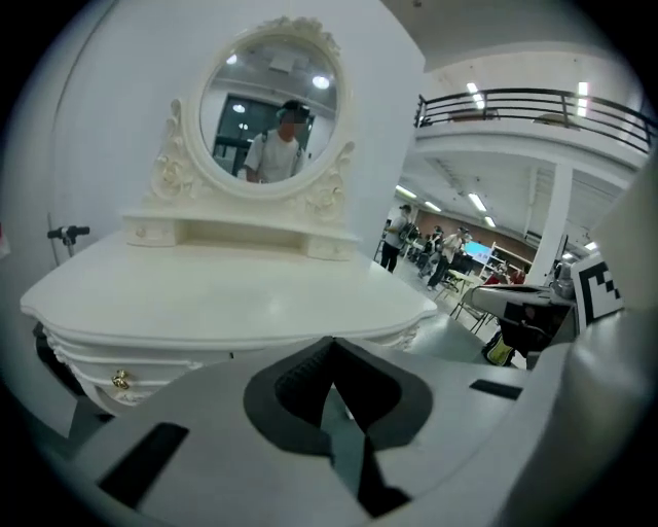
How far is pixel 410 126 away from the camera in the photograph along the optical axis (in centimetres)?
60.2

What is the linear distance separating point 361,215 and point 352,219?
0.179ft

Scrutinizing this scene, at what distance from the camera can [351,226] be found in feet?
2.242

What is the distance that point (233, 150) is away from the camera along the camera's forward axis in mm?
391

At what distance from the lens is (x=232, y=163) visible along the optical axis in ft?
1.319

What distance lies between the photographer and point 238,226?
1.434ft

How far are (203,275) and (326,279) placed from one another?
27.6cm

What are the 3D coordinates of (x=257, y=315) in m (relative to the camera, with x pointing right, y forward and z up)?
(-0.112, 0.216, -0.083)

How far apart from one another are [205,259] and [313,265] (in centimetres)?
28.3

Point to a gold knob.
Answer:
(120,379)

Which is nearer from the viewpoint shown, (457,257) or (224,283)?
(224,283)

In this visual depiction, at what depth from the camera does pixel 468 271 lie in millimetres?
3427

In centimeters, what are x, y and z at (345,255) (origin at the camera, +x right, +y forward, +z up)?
(5.2, 53.8, 1.8)

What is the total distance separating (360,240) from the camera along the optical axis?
553 mm

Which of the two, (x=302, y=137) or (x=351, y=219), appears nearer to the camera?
(x=302, y=137)

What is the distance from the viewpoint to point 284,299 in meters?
0.271

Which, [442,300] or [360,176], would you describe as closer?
[360,176]

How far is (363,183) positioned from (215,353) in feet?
2.338
